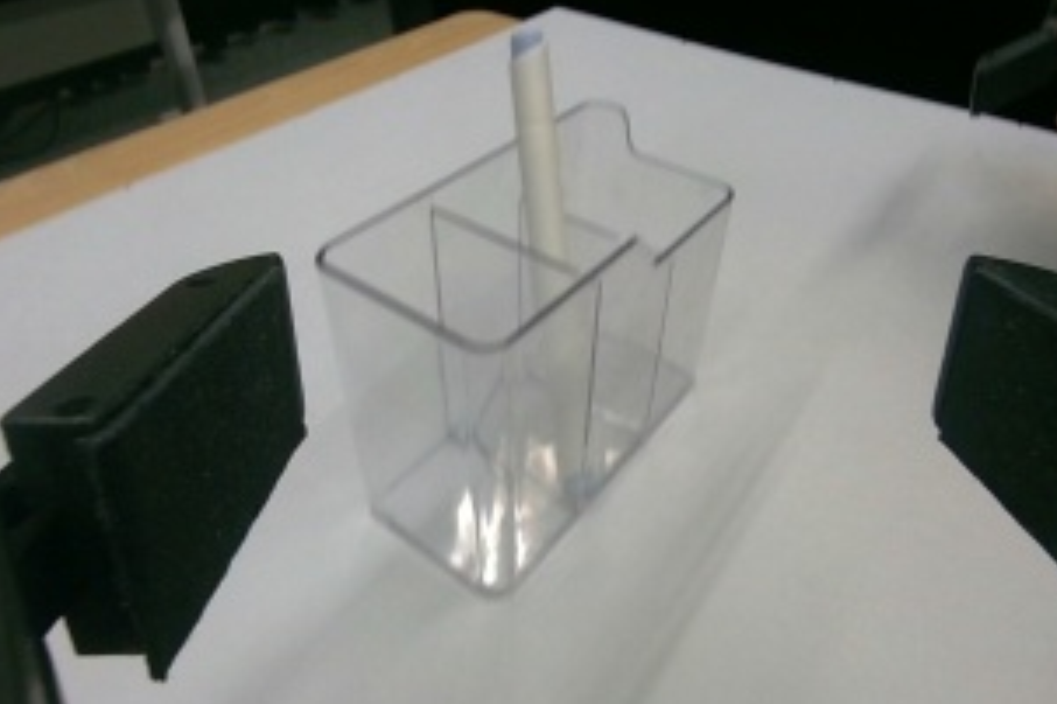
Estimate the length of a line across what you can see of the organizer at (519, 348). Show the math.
Real span ~ 14.4 cm
Edge pixels: (364, 481), (645, 159)
Span in the image = sqrt((645 - 364)**2 + (481 - 159)**2) = 427 px
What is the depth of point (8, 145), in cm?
179.8
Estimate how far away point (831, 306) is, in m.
0.347
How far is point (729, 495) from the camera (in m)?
0.262
